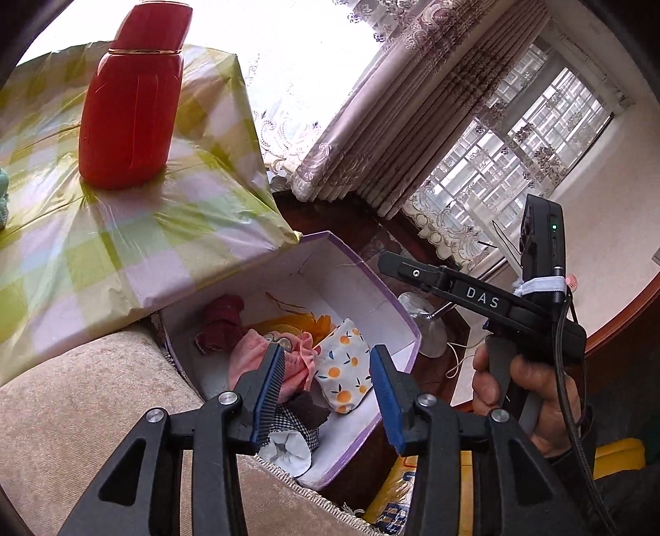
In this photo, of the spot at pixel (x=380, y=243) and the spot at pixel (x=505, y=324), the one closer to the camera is the spot at pixel (x=505, y=324).
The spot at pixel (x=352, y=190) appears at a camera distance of 1.776 metres.
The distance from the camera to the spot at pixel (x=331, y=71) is 0.831 metres.
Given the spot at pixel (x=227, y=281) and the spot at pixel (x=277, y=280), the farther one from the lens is the spot at pixel (x=277, y=280).
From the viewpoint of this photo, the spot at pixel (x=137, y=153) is 0.176 metres away.
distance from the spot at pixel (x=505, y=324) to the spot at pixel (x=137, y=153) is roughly 0.337 metres
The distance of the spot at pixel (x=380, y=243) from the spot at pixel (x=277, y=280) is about 1.426 metres.
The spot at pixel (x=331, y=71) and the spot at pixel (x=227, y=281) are 1.089 metres apart.
